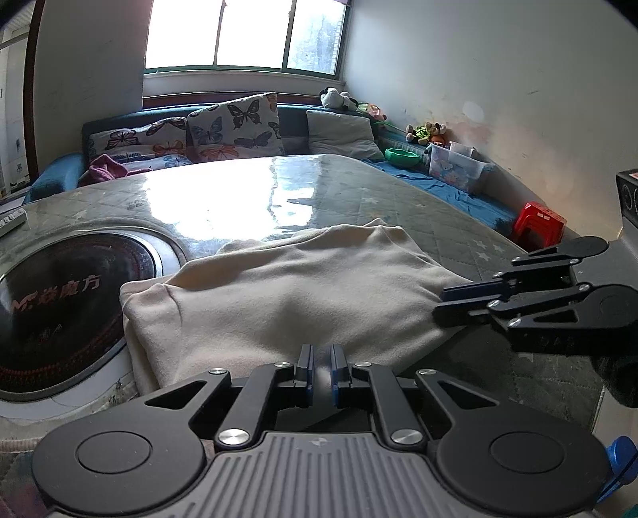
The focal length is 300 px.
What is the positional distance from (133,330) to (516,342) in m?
0.239

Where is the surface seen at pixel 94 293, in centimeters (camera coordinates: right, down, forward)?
(-20.8, 1.3, 21.5)

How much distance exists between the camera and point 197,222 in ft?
1.093

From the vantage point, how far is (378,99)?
2.478 meters

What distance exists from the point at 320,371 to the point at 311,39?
3.388 metres

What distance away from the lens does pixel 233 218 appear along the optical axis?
351 millimetres

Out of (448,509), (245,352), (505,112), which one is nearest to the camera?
(448,509)

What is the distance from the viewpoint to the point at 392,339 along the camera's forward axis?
0.182m

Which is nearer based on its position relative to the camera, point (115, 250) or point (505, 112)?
point (115, 250)

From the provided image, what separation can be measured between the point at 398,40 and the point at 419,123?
897 mm

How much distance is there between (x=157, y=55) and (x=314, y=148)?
5.571ft

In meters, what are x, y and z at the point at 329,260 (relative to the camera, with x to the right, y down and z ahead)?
(0.008, -0.016, 0.251)

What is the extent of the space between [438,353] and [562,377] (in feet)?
0.453

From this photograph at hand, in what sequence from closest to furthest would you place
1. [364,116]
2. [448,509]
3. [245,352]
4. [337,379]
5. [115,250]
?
[448,509] → [337,379] → [245,352] → [115,250] → [364,116]

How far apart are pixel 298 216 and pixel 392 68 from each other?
107.11 inches

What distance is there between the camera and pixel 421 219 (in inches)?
16.95

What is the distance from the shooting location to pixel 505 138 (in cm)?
165.8

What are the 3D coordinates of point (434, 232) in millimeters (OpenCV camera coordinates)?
(160, -67, 396)

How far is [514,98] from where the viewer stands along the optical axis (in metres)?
1.476

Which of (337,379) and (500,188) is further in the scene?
(500,188)

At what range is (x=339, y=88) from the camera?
9.095 feet

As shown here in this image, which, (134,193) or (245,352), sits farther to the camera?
(134,193)

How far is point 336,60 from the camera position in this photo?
2.633m
